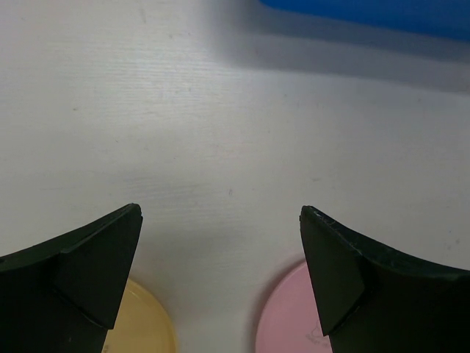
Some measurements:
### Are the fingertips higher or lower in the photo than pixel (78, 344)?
higher

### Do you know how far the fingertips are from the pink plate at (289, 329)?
0.257 m

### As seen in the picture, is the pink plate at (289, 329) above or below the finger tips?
below

